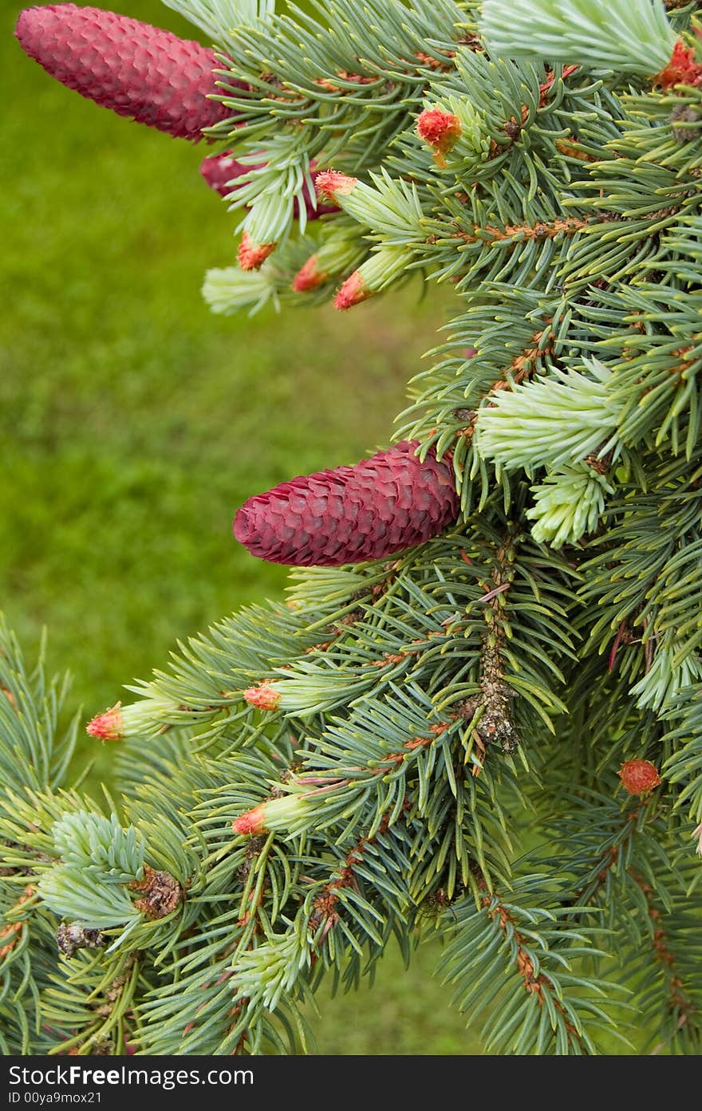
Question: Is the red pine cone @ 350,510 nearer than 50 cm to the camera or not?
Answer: yes

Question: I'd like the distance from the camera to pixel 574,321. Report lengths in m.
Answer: 0.388 m

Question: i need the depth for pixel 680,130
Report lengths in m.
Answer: 0.361 m

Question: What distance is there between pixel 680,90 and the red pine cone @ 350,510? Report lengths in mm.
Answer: 133 mm

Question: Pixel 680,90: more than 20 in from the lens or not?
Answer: no

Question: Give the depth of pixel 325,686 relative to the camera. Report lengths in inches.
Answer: 16.4 in

